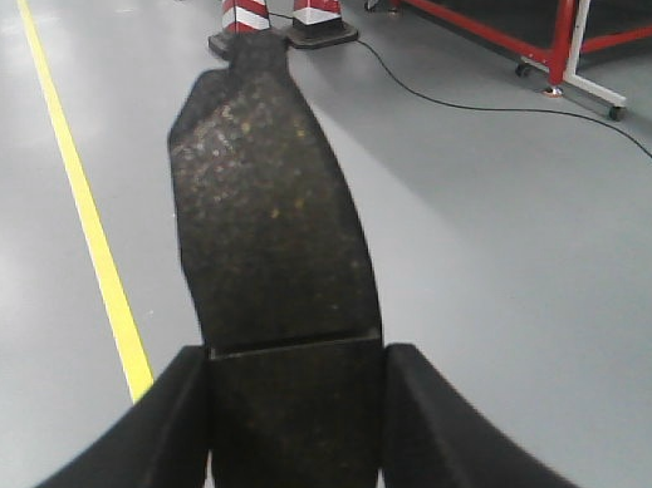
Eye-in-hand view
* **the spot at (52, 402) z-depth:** 1.4 meters
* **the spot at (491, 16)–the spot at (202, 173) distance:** 3.4 meters
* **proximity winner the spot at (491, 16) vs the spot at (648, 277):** The spot at (648, 277)
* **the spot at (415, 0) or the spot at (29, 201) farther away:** The spot at (415, 0)
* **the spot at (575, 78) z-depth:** 2.5 meters
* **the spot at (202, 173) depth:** 0.1 meters
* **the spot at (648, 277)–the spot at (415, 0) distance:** 2.1 meters
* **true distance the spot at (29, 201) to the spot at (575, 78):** 2.1 meters
